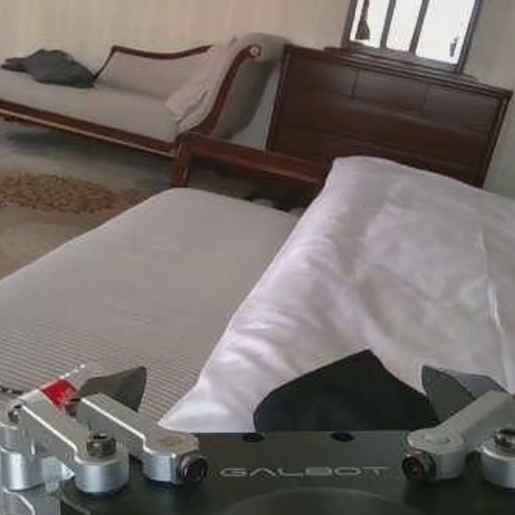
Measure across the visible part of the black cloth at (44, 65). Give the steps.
Physical size ~ 51.9 cm
Opposite edges: (7, 60), (90, 71)
Size in the image = sqrt((90 - 7)**2 + (71 - 60)**2) = 84 px
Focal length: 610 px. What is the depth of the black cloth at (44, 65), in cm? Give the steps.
Distance = focal length * physical size / size in the image = 610 * 51.9 / 84 = 376.9 cm
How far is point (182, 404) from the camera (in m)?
0.594
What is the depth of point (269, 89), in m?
3.519
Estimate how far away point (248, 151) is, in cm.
181.7
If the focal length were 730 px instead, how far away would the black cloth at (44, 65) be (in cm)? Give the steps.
Distance = focal length * physical size / size in the image = 730 * 51.9 / 84 = 451.0 cm
